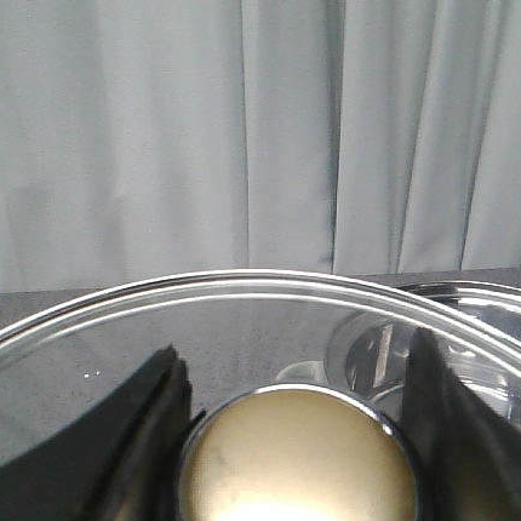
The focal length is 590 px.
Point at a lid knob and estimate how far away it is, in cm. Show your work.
Location: (302, 486)
Endpoints: (177, 482), (423, 482)
Span in the image = 423 - 177 = 246 px
Physical span ~ 4.0 cm
Depth = focal length * physical span / span in the image = 590 * 4.0 / 246 = 9.6 cm
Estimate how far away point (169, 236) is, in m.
0.767
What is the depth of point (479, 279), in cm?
83.4
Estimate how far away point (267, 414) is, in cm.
10.4
